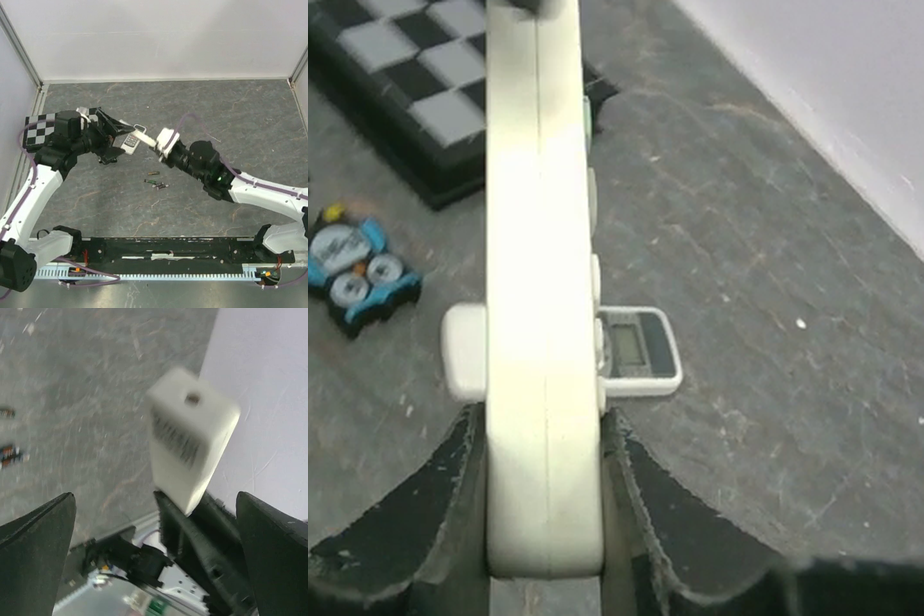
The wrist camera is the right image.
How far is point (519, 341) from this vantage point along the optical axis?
5.07 inches

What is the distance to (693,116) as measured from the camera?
59.9 centimetres

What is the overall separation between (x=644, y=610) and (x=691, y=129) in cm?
54.0

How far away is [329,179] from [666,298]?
0.22 metres

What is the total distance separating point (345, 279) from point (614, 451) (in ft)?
0.98

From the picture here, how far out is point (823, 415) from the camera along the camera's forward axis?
0.47 metres

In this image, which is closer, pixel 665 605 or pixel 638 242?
pixel 665 605

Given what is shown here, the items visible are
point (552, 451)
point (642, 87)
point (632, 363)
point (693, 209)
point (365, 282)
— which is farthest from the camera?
point (642, 87)

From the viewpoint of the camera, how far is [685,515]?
0.302 ft

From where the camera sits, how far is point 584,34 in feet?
2.04

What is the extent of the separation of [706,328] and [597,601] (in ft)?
0.62

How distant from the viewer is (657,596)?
0.07 metres

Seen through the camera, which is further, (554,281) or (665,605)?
(554,281)

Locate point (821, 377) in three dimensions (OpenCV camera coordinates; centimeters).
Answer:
(13.0, 4.5, 48.9)

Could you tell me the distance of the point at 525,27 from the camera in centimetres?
15.3

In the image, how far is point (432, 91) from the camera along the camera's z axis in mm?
455

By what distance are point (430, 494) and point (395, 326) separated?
0.32m

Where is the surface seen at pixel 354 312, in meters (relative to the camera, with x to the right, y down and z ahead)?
(-0.133, 0.002, 0.373)

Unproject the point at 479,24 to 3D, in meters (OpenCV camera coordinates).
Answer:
(-0.093, -0.191, 0.508)

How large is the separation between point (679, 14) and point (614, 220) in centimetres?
27.1

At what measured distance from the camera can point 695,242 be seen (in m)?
0.52

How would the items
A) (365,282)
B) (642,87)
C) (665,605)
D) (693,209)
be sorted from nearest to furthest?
(665,605) < (365,282) < (693,209) < (642,87)

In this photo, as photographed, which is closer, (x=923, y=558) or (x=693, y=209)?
(x=923, y=558)
